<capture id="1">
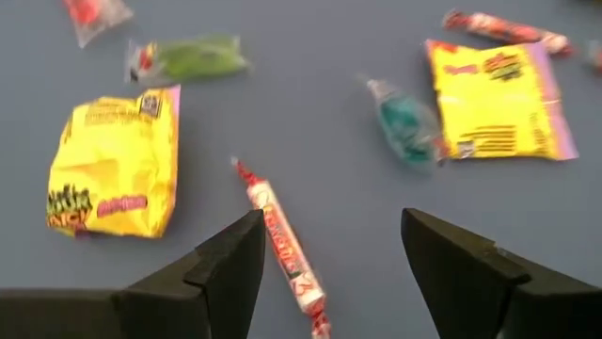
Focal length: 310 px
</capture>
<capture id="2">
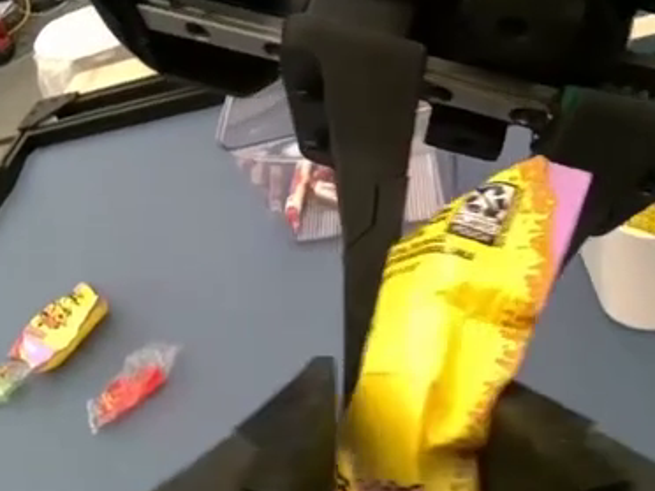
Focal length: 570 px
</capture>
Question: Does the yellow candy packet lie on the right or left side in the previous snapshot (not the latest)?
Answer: left

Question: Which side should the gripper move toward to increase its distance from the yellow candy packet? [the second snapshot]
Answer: left

